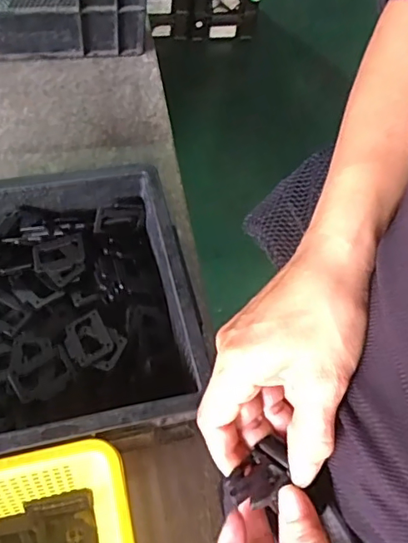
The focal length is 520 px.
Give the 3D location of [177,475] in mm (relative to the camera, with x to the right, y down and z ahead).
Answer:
(-24, 179, 487)

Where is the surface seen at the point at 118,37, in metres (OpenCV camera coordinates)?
(-0.125, -0.344, 0.734)

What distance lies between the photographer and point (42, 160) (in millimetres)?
662

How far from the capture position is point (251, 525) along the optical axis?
11.87 inches

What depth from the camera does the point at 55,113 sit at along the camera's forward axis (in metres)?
0.693

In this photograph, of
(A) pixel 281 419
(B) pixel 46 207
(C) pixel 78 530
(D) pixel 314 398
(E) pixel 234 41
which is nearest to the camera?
(D) pixel 314 398

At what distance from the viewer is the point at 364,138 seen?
0.912 feet

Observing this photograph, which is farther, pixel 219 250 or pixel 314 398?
pixel 219 250

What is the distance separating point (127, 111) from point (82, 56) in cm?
12.5

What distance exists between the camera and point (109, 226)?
528 millimetres

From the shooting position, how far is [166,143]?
0.685 metres

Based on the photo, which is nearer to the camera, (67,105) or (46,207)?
(46,207)

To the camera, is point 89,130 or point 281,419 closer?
point 281,419

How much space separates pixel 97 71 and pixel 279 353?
0.619 metres

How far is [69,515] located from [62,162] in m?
0.399

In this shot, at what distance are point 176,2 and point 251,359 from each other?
1823mm

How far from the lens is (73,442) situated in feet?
1.290

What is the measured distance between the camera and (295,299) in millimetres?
258

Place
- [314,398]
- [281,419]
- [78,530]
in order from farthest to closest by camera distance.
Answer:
1. [78,530]
2. [281,419]
3. [314,398]

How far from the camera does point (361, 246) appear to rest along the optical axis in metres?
0.261

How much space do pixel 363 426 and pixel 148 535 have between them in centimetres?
28.4

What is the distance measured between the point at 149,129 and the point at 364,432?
0.547 meters

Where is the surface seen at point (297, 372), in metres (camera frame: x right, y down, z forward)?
(0.044, 0.046, 0.254)
